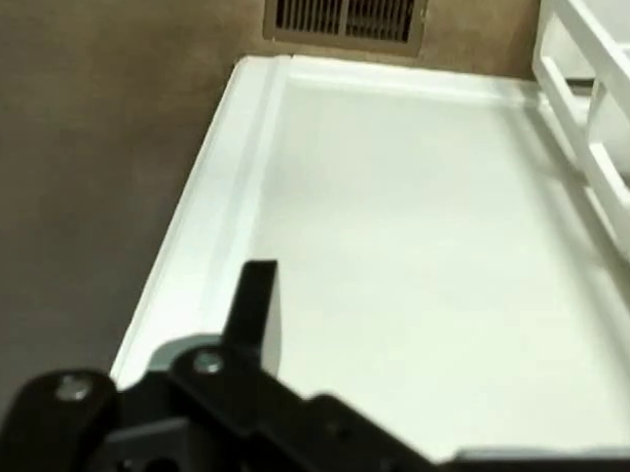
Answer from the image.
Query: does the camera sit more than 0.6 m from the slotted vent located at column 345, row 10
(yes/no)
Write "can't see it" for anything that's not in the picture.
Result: Yes
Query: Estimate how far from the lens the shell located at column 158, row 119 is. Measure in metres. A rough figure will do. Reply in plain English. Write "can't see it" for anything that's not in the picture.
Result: can't see it
